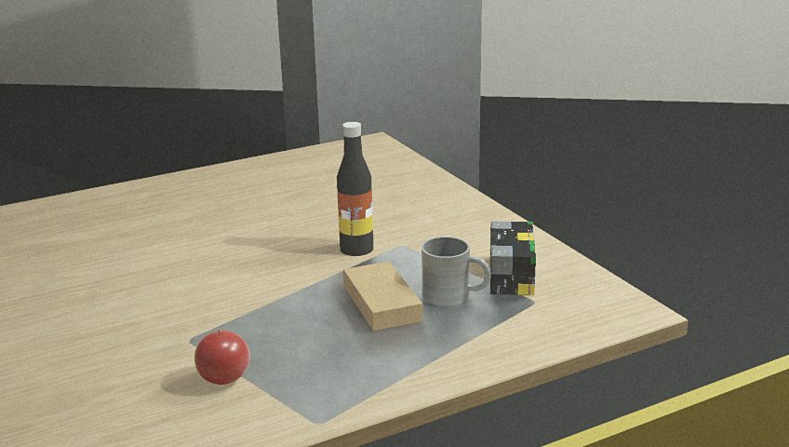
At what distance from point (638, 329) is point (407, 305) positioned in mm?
349

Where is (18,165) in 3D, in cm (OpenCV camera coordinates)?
(-156.2, -24.1, 411.1)

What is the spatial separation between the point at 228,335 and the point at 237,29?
147.88 inches

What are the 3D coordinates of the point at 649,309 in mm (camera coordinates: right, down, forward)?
(397, 134, 1539)

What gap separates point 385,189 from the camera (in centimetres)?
200.3

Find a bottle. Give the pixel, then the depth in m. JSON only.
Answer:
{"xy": [354, 196], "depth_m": 1.682}

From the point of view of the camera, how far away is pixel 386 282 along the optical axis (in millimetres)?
1568

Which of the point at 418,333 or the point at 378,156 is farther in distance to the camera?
the point at 378,156

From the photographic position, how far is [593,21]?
4.622m

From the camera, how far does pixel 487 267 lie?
1543 mm

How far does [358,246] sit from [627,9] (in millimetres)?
3239

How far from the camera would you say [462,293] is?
1563 millimetres

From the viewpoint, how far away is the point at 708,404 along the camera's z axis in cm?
106.8

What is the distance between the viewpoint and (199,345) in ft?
4.442

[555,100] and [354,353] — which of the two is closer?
[354,353]

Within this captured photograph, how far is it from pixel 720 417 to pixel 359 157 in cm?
78.9

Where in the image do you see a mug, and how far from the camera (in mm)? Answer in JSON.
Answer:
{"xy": [448, 272], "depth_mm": 1536}

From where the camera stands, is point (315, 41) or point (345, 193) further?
point (315, 41)

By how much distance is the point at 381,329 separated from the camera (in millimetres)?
1498
